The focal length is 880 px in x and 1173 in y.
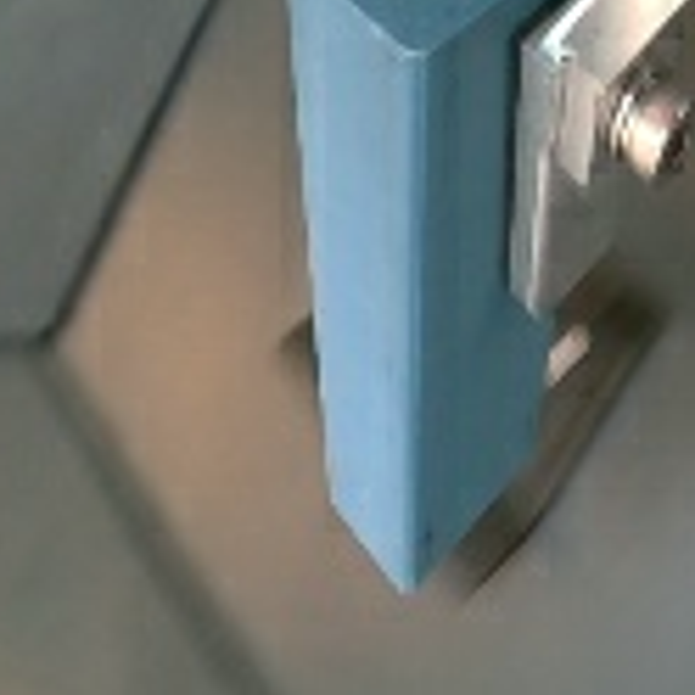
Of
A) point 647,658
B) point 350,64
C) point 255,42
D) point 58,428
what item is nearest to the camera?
point 350,64

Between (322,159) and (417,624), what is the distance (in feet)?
0.93

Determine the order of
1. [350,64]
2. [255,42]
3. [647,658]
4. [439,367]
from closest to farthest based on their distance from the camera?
1. [350,64]
2. [439,367]
3. [647,658]
4. [255,42]

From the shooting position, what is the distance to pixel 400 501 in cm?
16.3

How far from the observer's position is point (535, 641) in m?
0.36

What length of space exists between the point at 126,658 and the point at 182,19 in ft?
0.80

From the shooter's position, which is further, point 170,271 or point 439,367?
point 170,271

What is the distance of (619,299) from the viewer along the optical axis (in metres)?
0.34

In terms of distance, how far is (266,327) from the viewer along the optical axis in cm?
43.8

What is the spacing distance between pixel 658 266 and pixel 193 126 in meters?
0.25

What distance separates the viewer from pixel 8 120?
0.47m

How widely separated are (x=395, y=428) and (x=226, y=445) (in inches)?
12.00

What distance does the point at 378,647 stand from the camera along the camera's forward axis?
396mm

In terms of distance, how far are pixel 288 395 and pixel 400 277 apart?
0.996ft

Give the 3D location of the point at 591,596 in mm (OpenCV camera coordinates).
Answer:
(99, 76, 346)

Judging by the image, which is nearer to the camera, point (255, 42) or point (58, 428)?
point (255, 42)

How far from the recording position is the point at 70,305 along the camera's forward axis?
1.678ft

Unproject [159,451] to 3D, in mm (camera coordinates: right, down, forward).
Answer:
(-97, 41, 471)

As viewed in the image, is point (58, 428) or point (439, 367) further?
point (58, 428)

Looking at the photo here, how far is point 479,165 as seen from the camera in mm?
123

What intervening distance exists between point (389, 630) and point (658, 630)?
121 millimetres

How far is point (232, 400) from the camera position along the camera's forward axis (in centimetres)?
44.7

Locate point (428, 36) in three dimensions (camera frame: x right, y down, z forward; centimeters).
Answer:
(1.0, -2.9, 10.7)
